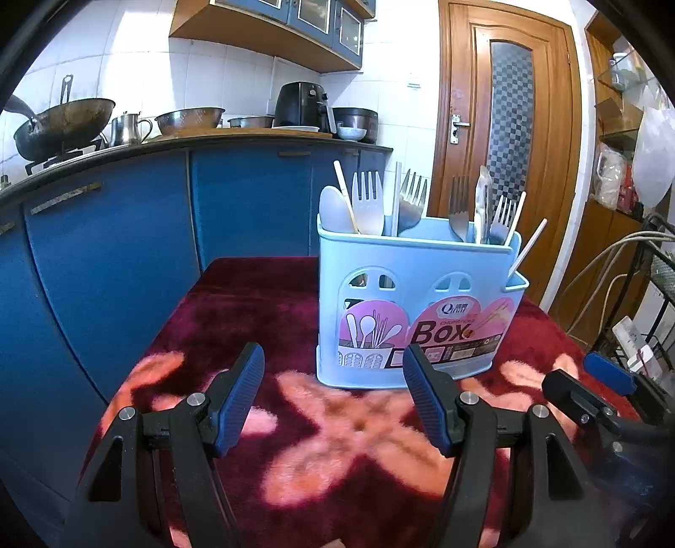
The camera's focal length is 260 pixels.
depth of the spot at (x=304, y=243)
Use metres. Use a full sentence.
Relative to the camera, the spot at (x=304, y=243) sits at a depth of 0.956 metres.

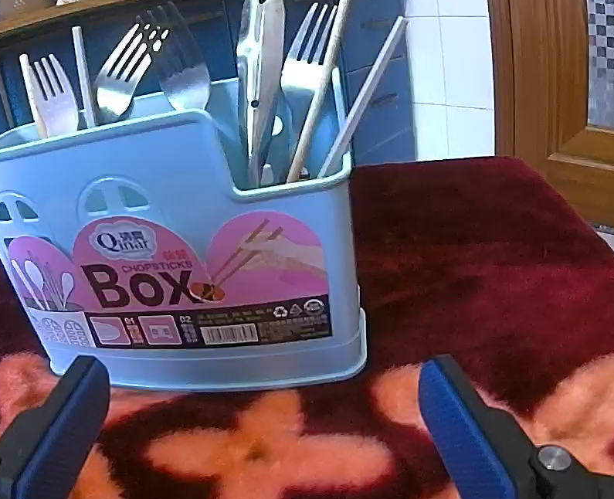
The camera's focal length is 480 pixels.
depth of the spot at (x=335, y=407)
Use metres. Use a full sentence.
Relative to the camera, the spot at (x=335, y=407) sits at a depth of 0.213 metres.

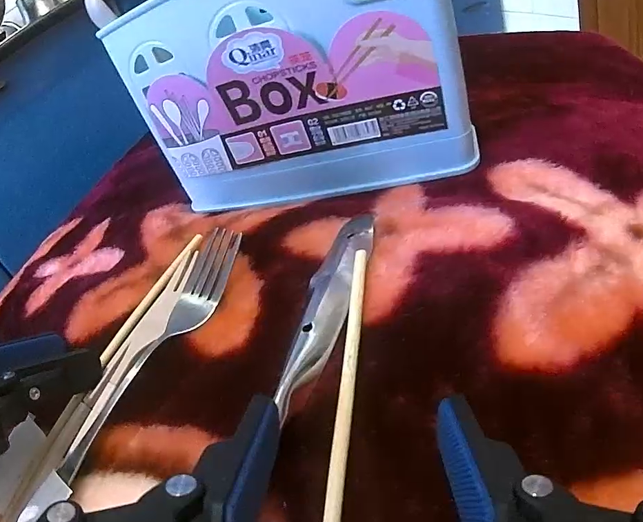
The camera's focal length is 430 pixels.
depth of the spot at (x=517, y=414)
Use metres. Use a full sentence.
Relative to the camera, the spot at (x=517, y=414) sits at a depth of 0.107 metres.

